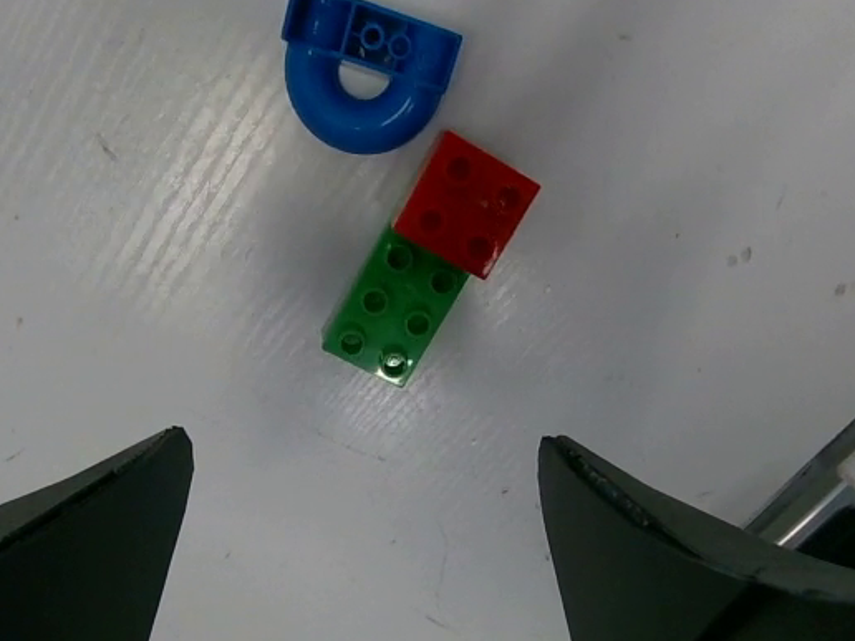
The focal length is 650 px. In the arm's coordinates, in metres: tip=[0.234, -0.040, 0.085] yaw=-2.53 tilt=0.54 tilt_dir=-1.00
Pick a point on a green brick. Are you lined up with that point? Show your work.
Green brick: at (403, 292)
Where the gripper would land: (368, 351)
Offset right in the image ~ 0.012 m
Offset up in the image ~ 0.020 m
Image right, in the arm's axes = (cos(yaw), sin(yaw)) = (cos(-2.53), sin(-2.53)) = (-0.819, -0.574)
Image up, in the arm's axes = (-sin(yaw), cos(yaw)) = (0.574, -0.819)
Move = offset right * image right + offset up * image up = 0.012 * (-0.819, -0.574) + 0.020 * (0.574, -0.819) = (0.002, -0.023) m
New position = tip + move = (0.234, -0.040) + (0.002, -0.023) = (0.236, -0.063) m
Distance to move = sqrt(0.002**2 + (-0.023)**2) = 0.023 m
Lined up (within 0.02 m)? 0.023 >= 0.02, so no
